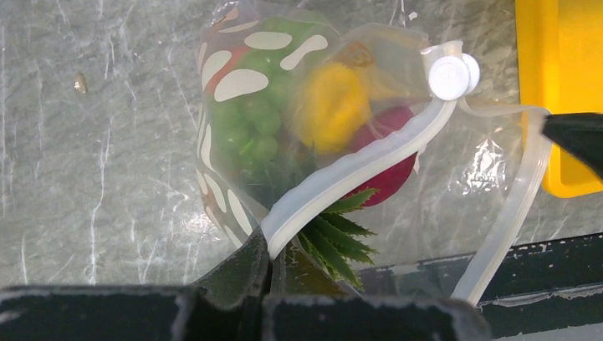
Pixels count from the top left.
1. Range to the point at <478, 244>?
The point at <478, 244> sits about 15.9 in away.
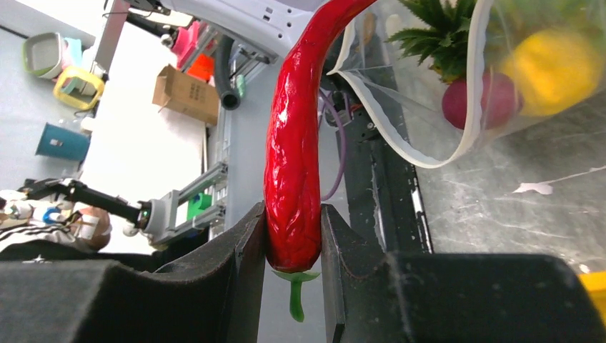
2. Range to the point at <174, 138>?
The point at <174, 138> sits about 110.6 in away.
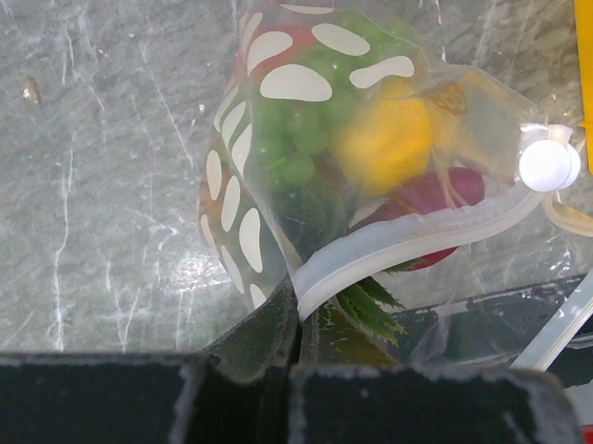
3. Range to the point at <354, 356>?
The point at <354, 356> sits about 3.1 in away.
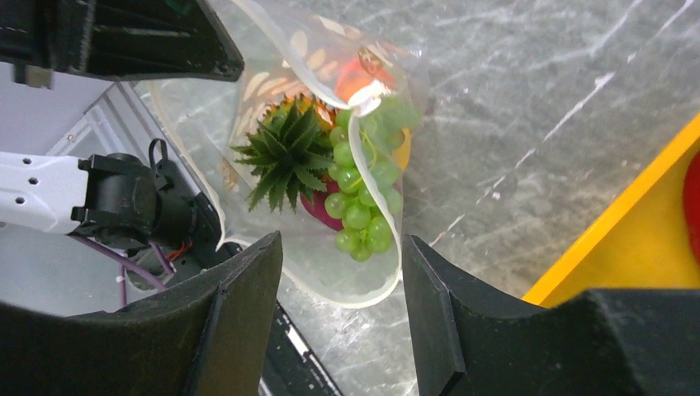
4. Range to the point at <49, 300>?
The point at <49, 300> sits about 19.9 in away.
